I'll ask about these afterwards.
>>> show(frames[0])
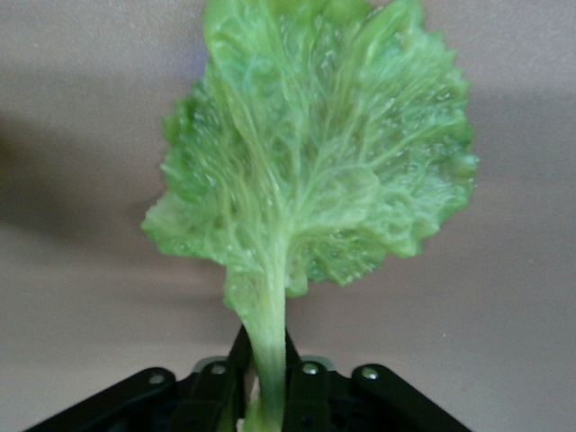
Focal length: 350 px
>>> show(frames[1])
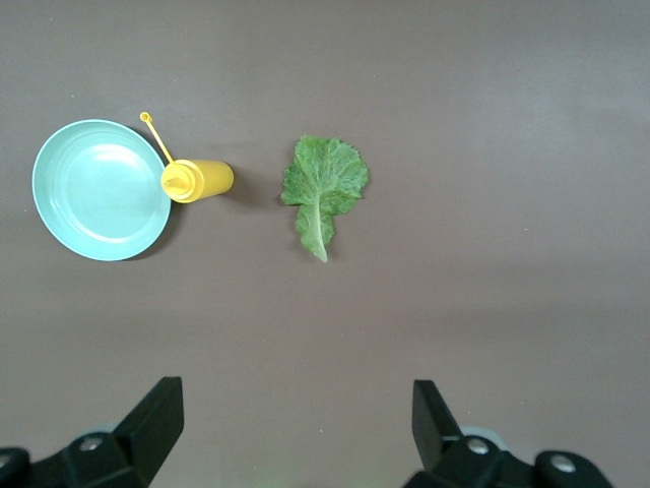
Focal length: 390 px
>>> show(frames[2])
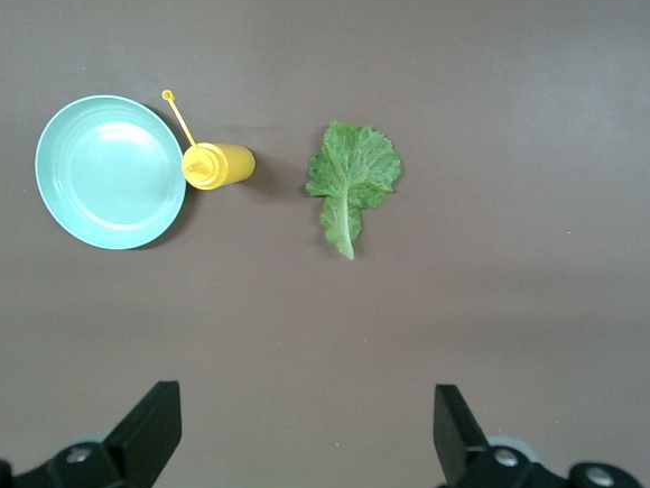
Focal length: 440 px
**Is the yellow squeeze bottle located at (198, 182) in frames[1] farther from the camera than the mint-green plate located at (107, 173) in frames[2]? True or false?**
False

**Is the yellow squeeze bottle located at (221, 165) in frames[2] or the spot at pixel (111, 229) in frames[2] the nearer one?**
The yellow squeeze bottle located at (221, 165) in frames[2]

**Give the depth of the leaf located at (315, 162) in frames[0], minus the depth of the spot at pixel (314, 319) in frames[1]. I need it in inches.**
-19.4 inches

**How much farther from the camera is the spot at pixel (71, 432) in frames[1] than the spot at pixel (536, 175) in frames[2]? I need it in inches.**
3.7 inches

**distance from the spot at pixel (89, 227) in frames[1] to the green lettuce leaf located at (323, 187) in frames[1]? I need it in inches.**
13.9 inches

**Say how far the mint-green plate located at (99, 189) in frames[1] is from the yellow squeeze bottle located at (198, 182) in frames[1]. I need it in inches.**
9.4 inches

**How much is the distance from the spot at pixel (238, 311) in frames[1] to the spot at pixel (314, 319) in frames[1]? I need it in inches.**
4.6 inches

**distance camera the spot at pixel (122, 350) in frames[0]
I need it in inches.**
6.9 inches

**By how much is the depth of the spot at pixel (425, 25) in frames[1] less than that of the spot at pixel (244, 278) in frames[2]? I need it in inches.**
3.4 inches

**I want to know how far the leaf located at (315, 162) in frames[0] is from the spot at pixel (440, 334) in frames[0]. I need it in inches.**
4.4 inches

